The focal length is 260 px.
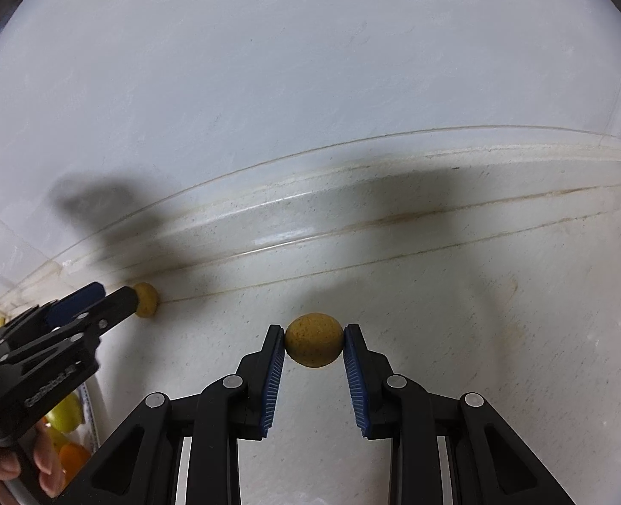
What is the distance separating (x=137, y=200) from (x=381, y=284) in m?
0.17

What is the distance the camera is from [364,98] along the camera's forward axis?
11.5cm

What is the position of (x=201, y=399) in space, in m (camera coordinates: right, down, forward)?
(-0.031, 0.041, 0.061)

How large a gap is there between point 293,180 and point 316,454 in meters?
0.16

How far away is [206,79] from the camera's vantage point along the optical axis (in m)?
0.10

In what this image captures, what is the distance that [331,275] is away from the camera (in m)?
0.17

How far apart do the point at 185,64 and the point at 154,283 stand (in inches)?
7.09

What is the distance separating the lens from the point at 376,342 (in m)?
0.14

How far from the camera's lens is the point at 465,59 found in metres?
0.09

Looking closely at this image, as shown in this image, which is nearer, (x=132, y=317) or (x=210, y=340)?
(x=210, y=340)

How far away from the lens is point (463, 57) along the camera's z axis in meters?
0.09

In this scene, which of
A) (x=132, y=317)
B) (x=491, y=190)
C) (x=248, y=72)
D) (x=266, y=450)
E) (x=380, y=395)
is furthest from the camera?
(x=132, y=317)

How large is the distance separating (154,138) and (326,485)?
216 millimetres

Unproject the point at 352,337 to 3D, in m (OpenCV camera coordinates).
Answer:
(0.016, 0.033, 0.098)

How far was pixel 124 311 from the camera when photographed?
12.3 cm

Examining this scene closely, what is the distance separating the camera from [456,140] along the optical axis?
135mm

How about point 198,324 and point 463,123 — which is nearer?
point 463,123

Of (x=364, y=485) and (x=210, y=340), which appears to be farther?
(x=210, y=340)

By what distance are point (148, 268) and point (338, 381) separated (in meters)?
0.18

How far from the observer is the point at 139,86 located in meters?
0.09

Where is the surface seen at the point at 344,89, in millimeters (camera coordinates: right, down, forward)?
(16, -80, 111)

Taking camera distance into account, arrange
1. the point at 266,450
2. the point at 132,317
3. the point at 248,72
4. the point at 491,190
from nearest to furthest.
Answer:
the point at 248,72, the point at 266,450, the point at 491,190, the point at 132,317

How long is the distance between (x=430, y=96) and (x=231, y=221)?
14.1 cm
